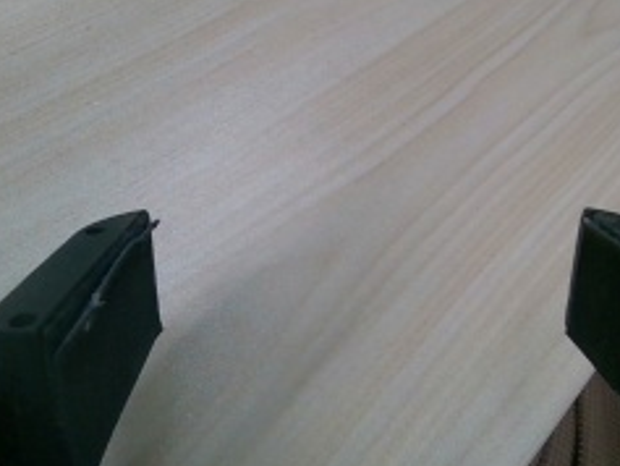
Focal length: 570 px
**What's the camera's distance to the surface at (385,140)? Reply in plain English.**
0.167 meters from the camera.

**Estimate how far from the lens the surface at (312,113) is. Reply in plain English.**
The camera is 0.164 meters from the surface at (312,113).

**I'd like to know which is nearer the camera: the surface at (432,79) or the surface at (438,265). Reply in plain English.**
That's the surface at (438,265).

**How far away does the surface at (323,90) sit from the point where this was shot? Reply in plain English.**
The camera is 0.168 meters from the surface at (323,90).

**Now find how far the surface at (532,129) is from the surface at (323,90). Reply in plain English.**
Looks like 0.071 meters.

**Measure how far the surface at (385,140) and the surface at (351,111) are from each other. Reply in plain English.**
About 0.013 meters.

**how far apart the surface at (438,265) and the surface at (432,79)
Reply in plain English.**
My estimate is 0.064 meters.

